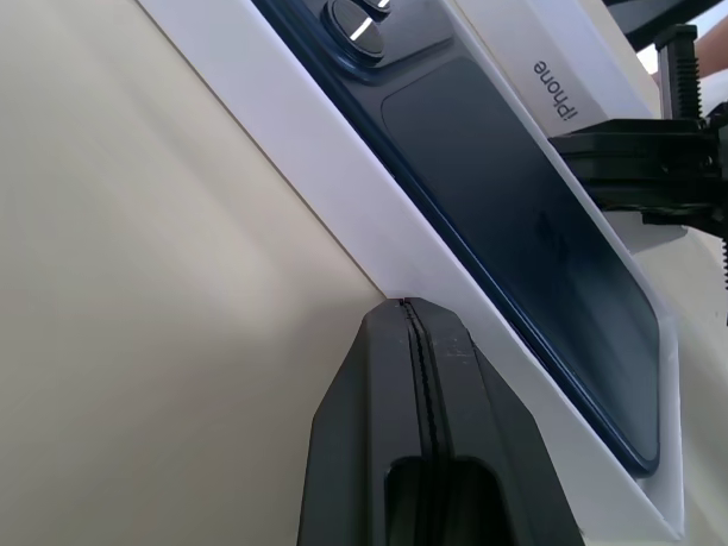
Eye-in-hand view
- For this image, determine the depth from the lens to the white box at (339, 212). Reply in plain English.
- The white box at (339, 212) has a depth from the camera of 0.099 m.
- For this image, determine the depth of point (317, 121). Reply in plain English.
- Point (317, 121) has a depth from the camera of 0.092 m.
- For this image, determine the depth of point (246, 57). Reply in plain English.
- Point (246, 57) has a depth from the camera of 0.092 m.
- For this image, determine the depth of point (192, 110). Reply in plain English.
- Point (192, 110) has a depth from the camera of 0.096 m.
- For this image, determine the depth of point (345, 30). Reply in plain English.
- Point (345, 30) has a depth from the camera of 0.095 m.
